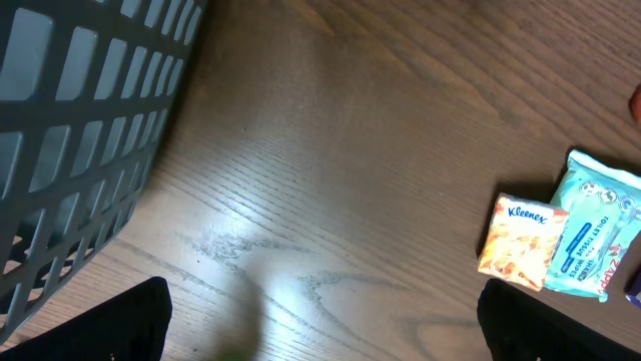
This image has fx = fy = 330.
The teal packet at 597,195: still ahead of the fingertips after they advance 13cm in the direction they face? Yes
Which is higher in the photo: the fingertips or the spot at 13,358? The fingertips are higher in the photo.
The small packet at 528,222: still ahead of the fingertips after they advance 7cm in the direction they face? Yes
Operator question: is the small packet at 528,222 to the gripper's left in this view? No
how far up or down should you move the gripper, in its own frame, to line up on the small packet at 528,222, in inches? For the arm to point straight at the small packet at 528,222, its up/down shift in the gripper's own frame is 3.3in down.
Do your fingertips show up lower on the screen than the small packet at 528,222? Yes.
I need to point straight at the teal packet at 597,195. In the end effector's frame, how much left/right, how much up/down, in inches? The alignment correction needed for the teal packet at 597,195 in the gripper's own frame is 9.5in to the right and 2.5in down.
